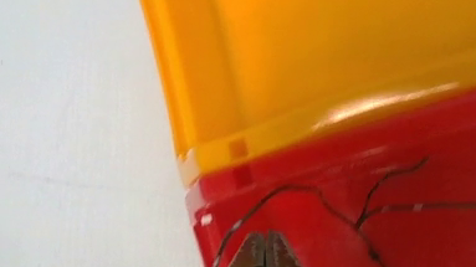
Laying a cloth over one half of the frame, left or right, which half leaves the part of the yellow open-top plastic bin seen at <368, 5> covered? right
Suppose the yellow open-top plastic bin seen at <368, 5> gets flicked horizontally so it leaves the picture as soon as possible. Does it go right or left? right
